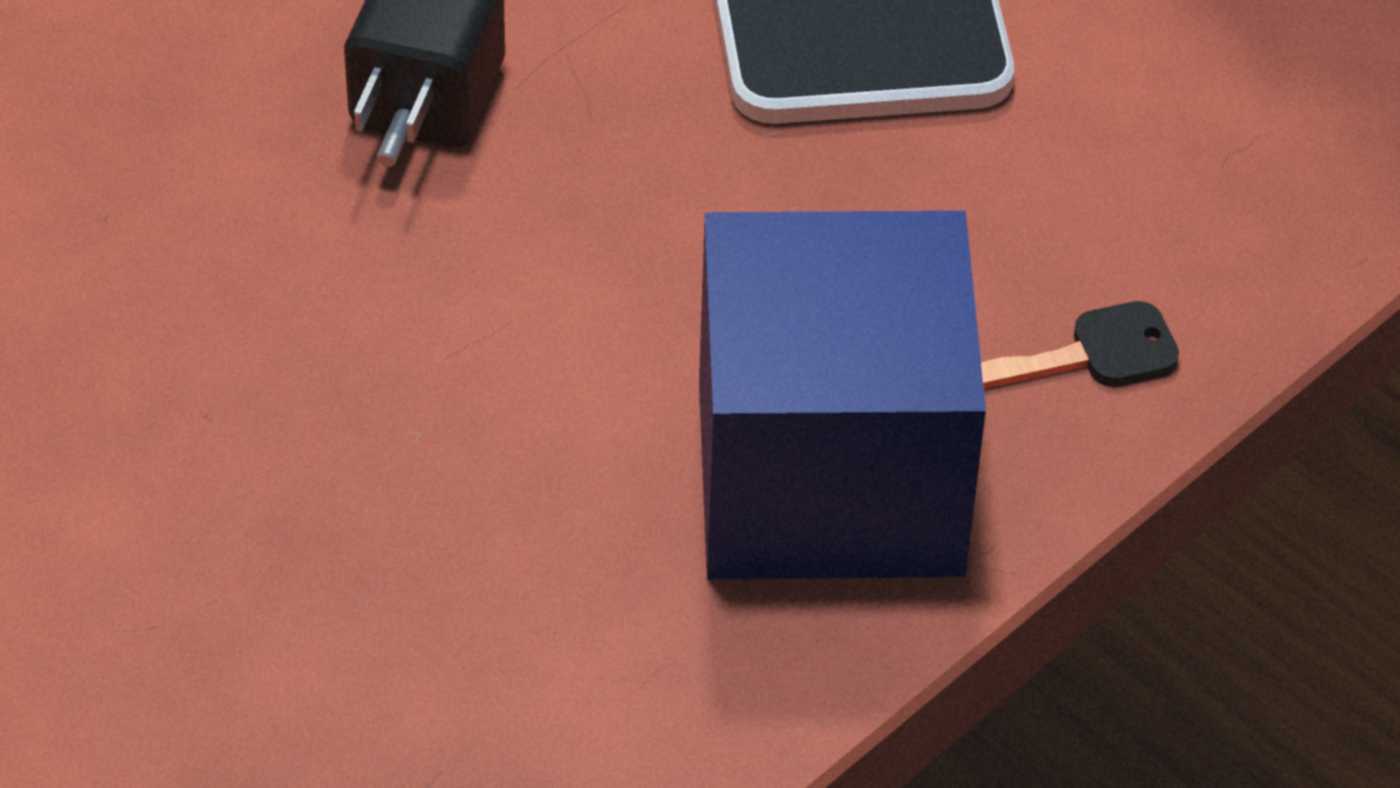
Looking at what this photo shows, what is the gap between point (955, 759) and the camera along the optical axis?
5.371ft

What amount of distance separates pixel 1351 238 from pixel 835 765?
0.646 feet

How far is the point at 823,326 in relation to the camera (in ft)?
2.66

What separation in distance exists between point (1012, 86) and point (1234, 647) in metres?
0.78

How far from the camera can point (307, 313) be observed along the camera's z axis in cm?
88.6

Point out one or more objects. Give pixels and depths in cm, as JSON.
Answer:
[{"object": "plug", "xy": [422, 69], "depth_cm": 90.1}]

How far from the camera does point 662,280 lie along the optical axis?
89.5 cm

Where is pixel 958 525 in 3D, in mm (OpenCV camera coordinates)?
(55, 28, 827)

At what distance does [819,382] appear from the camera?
2.631ft

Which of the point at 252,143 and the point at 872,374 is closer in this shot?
the point at 872,374

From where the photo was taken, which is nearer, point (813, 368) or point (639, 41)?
point (813, 368)

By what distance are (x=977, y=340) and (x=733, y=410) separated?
5.5cm

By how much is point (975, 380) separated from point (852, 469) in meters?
0.03

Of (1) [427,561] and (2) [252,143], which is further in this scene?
(2) [252,143]

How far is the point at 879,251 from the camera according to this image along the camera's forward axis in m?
0.83

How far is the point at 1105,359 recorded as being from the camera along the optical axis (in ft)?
2.88

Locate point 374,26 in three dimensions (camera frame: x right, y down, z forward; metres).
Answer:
(-0.076, -0.086, 0.903)

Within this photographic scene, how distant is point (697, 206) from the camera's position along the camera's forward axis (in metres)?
0.91
